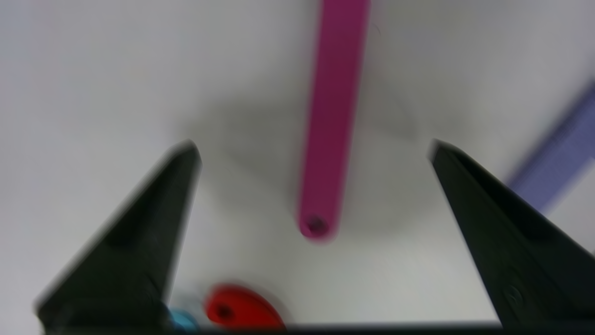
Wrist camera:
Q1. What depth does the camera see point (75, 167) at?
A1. 144 millimeters, roughly.

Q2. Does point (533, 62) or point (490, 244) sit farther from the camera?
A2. That's point (533, 62).

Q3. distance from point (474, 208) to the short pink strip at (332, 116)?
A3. Around 62 millimeters.

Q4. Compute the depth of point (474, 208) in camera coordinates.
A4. Around 91 millimeters.

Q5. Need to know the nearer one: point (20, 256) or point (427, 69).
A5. Point (427, 69) is closest.

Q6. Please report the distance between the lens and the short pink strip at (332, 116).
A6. About 125 millimeters from the camera.

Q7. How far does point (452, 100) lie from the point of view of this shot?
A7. Depth: 131 millimeters.

